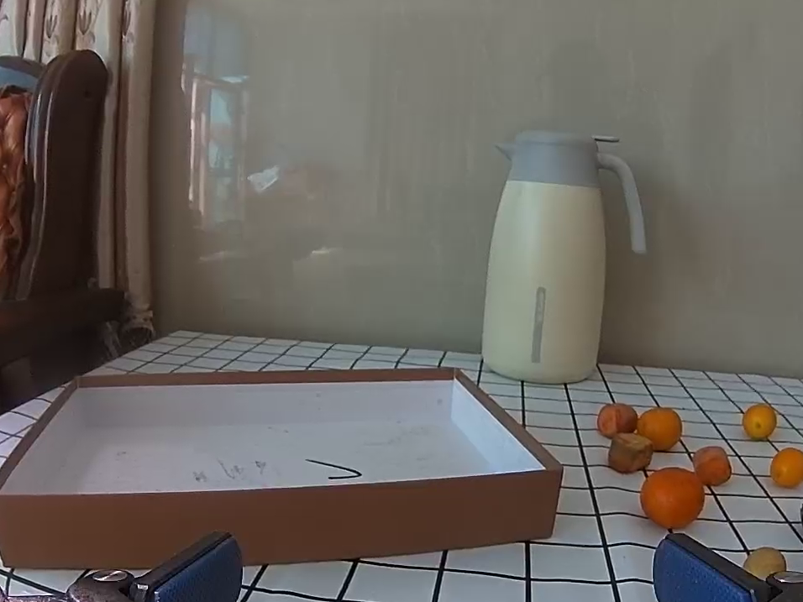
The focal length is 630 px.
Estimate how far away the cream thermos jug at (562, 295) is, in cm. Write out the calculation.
True size ≈ 26.6 cm
Endpoints: (556, 382), (575, 135)
Apparent size = √((575 - 556)² + (382 - 135)²) = 248 px
Depth = focal length × true size / apparent size = 630 × 26.6 / 248 = 67.6 cm
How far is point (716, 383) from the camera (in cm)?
71.2
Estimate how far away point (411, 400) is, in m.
0.539
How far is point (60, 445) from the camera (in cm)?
39.3
